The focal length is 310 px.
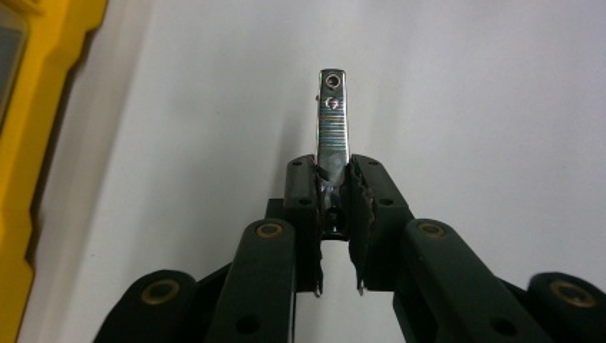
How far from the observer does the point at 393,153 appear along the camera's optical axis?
0.157m

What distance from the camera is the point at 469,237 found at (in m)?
0.150

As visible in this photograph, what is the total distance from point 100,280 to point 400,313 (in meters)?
0.158

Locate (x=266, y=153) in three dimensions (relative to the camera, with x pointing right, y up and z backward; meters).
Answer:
(-0.019, 0.009, -0.162)

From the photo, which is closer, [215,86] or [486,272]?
[486,272]

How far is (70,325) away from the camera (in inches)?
6.30

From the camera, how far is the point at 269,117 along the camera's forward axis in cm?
16.5

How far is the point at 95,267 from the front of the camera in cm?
16.3

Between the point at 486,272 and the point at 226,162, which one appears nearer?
the point at 486,272

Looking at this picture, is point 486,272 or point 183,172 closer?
point 486,272

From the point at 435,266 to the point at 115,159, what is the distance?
0.170 meters

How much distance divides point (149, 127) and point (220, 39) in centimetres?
6.3

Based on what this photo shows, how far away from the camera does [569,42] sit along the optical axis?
0.515 feet

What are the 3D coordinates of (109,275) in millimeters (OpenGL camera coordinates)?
(-102, -54, -162)

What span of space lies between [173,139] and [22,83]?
0.074 metres

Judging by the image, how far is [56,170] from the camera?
170mm

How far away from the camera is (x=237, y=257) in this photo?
0.208 ft

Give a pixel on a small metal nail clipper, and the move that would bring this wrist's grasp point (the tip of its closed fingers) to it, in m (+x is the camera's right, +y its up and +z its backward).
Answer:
(332, 120), offset (-0.001, 0.023, 0.021)
